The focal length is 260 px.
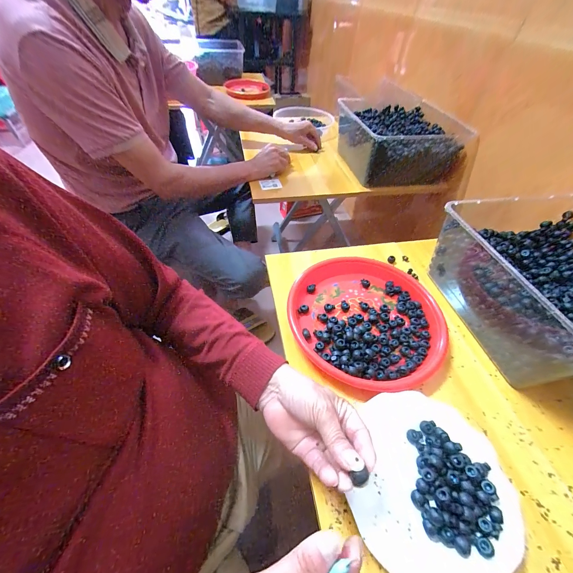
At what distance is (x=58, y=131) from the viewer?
1.779ft

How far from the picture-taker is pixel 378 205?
1499 millimetres

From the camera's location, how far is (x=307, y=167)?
0.965 meters

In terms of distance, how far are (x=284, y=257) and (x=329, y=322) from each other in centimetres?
19.5

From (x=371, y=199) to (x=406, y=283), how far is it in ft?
3.659

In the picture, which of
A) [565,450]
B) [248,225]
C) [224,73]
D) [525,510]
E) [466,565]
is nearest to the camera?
[466,565]

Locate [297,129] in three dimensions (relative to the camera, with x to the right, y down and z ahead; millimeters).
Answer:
(38, -543, 905)

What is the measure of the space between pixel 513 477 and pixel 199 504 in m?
0.390

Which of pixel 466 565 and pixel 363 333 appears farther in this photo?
pixel 363 333

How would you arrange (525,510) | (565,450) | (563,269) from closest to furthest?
1. (525,510)
2. (565,450)
3. (563,269)

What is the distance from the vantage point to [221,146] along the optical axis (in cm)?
191.8

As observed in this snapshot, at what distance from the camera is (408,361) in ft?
1.312

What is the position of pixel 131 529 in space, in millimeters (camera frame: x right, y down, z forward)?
(-178, 279, 301)

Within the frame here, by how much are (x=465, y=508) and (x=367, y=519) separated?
10.5cm

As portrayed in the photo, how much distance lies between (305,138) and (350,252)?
0.588m

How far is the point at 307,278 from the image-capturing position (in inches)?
19.09

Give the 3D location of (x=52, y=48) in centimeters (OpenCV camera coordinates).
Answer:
(-37.0, -37.7, 41.3)

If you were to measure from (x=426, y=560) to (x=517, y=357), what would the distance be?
27.8 cm

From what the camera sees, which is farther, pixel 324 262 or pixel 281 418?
pixel 324 262

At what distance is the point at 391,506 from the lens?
11.51 inches

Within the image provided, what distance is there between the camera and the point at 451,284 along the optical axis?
18.84 inches

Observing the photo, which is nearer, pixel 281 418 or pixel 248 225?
pixel 281 418

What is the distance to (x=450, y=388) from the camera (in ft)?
1.271
